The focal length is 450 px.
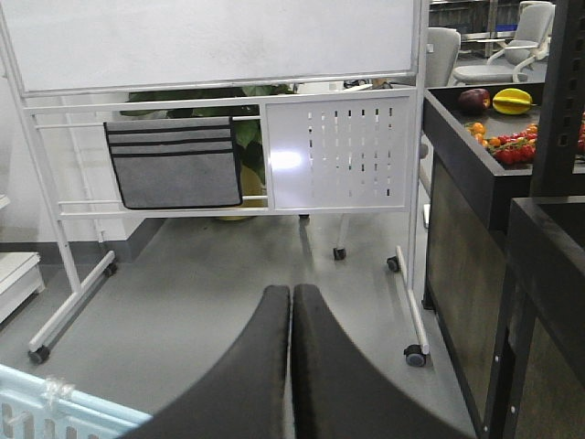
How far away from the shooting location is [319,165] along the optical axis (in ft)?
4.59

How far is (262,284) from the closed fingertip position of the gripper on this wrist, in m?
1.70

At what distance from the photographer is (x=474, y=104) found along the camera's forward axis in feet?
4.23

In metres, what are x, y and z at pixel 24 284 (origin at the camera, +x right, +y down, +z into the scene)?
(-1.025, 0.305, 1.761)

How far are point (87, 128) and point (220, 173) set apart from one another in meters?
0.70

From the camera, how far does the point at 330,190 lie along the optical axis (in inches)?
56.32

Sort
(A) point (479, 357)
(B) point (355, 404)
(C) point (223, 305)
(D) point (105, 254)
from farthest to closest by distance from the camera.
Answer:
(D) point (105, 254), (C) point (223, 305), (A) point (479, 357), (B) point (355, 404)

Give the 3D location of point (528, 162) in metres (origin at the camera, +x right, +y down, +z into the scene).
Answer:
(0.503, -0.092, 0.956)

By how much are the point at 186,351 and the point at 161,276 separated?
1.649 feet

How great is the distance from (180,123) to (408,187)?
2.364 ft

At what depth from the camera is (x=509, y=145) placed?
0.96 m

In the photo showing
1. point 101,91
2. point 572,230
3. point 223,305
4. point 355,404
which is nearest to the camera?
point 355,404

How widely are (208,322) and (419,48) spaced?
111.3cm

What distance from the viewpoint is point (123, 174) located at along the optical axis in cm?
145.7

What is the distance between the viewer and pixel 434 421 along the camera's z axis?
0.06 m

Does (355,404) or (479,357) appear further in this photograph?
(479,357)

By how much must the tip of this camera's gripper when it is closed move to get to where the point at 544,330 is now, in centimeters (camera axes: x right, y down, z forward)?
(37.0, 15.1, 54.1)

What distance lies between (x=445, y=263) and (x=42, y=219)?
1668 millimetres

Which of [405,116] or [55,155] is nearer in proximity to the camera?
[405,116]

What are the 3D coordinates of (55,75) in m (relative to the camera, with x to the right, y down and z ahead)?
(-0.697, -0.389, 1.355)

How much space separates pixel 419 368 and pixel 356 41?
0.95 meters

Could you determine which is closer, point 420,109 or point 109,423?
point 109,423

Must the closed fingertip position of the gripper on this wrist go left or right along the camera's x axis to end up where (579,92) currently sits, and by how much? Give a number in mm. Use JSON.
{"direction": "right", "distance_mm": 386}

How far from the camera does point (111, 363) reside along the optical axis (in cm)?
144.7

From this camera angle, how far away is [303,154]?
1387 mm

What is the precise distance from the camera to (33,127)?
1.43 meters

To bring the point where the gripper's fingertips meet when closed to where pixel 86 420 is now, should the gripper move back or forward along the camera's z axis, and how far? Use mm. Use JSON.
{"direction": "forward", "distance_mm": 227}
